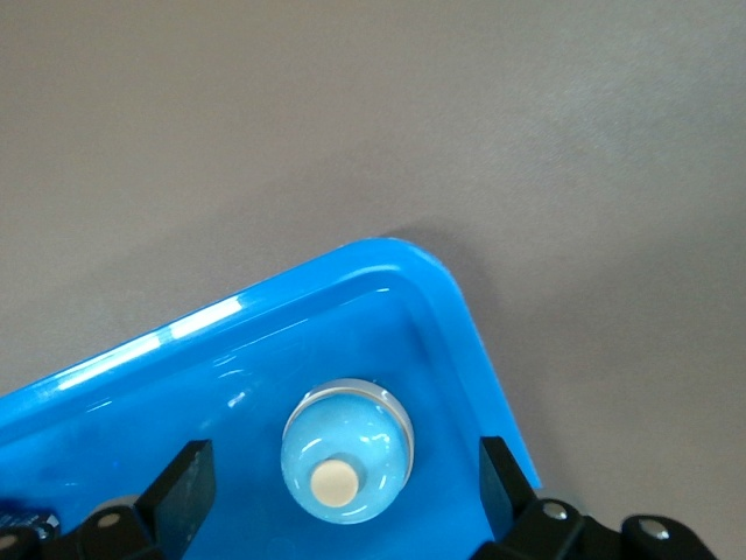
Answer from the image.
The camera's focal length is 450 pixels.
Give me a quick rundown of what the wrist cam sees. A shiny blue tray with raised edges and a rounded corner sits on a plain grey-beige surface. Inside it is a round light-blue object with a cream knob on top and a pale rim, and part of a dark item shows at the left edge. Black gripper fingers come in from the bottom of the frame.
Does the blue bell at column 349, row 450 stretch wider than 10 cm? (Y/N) N
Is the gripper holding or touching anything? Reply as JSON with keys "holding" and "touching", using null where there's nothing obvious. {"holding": null, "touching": null}
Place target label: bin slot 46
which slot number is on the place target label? Slot 46
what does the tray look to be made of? Glossy plastic
